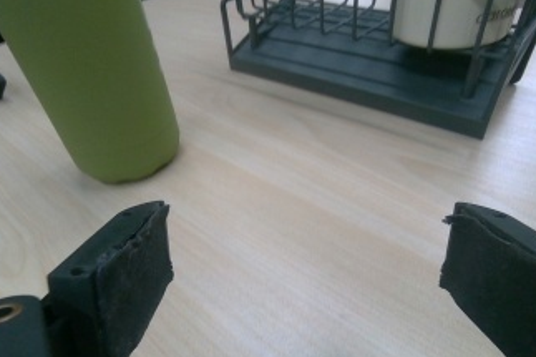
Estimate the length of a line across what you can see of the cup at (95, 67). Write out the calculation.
Actual size ≈ 6.7 cm
Opposite edges: (40, 99), (149, 37)
Size in the image = √((149 − 40)² + (99 − 37)²) = 125 px
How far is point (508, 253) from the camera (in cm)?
7.4
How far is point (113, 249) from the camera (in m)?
0.07
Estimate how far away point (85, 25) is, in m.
0.17
